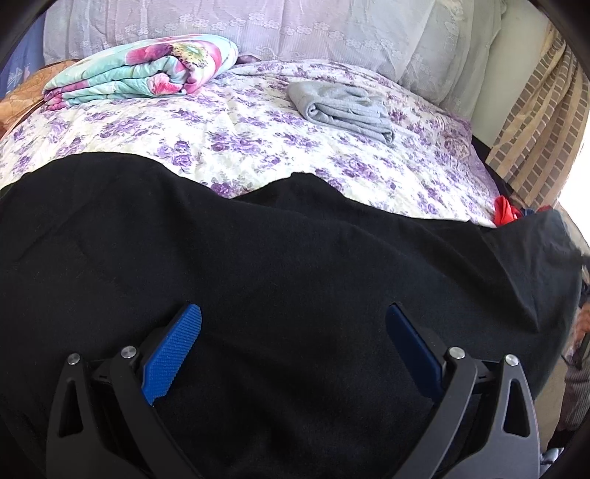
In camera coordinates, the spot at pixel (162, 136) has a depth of 0.192 m.
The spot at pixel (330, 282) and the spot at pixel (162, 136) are 0.219 m apart.
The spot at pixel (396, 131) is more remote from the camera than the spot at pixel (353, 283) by 0.438 m.
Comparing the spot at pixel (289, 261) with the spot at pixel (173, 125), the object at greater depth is the spot at pixel (173, 125).
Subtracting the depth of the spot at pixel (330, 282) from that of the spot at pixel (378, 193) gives 0.127 m.
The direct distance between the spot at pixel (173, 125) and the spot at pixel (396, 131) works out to 0.606 m.
